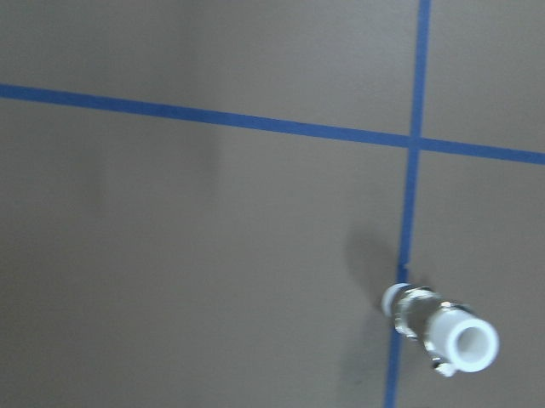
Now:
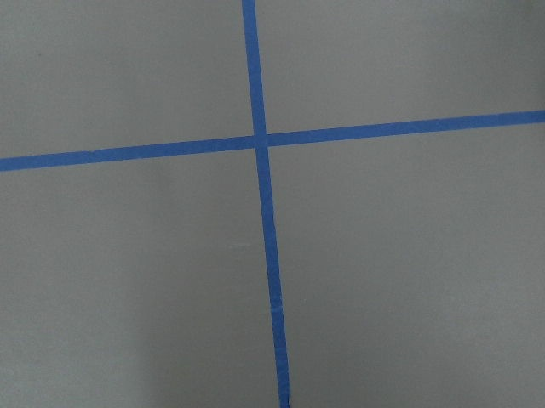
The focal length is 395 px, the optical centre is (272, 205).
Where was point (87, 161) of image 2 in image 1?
out of view
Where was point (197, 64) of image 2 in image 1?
out of view
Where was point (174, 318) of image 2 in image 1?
out of view
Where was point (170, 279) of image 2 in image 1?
out of view
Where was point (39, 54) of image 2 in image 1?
out of view
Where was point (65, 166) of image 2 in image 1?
out of view
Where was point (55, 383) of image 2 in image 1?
out of view
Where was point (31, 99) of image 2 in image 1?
out of view
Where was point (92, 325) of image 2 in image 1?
out of view
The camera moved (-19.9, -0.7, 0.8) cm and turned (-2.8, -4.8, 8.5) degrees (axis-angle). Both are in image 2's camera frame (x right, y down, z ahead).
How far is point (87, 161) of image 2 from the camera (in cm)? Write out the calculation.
Same point in image 1: out of view, so can't triangulate
Depth ≈ 31.2 cm
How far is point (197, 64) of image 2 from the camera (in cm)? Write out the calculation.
Same point in image 1: out of view, so can't triangulate
Depth ≈ 30.9 cm
